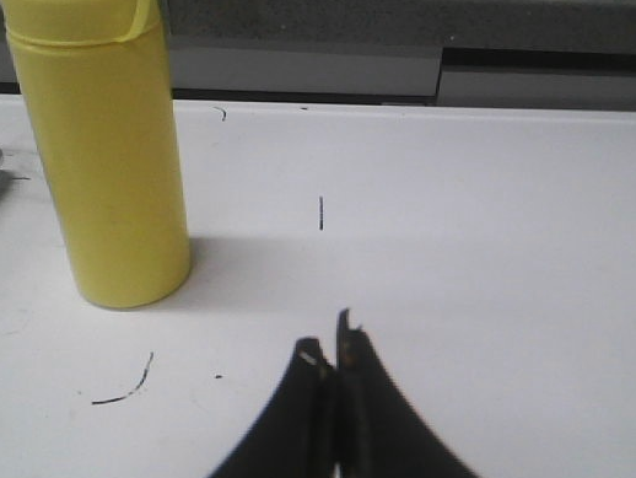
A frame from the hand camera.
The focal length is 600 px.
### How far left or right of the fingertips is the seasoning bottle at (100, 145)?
left: 10.0 cm

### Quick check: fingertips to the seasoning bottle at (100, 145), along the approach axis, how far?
approximately 15.6 cm

